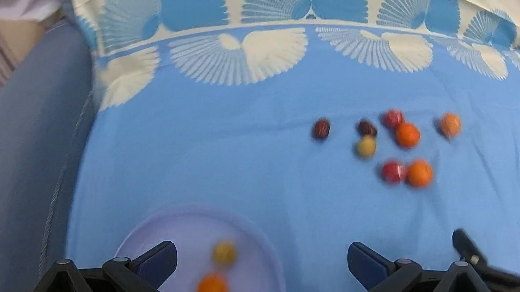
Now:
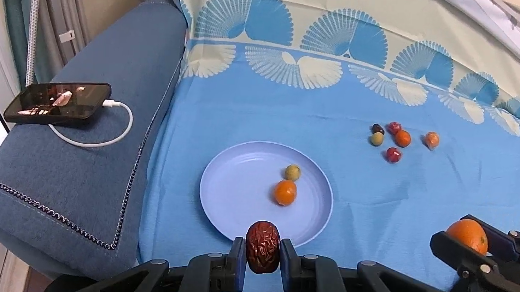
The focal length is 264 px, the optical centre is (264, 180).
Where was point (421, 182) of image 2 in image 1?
[440, 207]
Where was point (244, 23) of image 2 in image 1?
[158, 15]
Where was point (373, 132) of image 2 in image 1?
[361, 135]
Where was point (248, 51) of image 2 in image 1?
[173, 48]
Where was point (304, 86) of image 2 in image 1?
[252, 79]
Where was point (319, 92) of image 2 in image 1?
[273, 83]
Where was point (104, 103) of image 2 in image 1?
out of view
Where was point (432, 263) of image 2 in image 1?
out of view
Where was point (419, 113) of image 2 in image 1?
[427, 81]
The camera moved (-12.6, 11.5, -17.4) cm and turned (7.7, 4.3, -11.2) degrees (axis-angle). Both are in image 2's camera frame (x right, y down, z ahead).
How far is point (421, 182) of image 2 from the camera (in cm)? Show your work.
Same point in image 1: (440, 207)
Lens distortion: too large to triangulate
Depth by eye ≈ 47.0 cm
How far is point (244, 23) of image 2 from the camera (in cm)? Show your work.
Same point in image 1: (158, 15)
Lens distortion: too large to triangulate
Depth by eye ≈ 61.7 cm
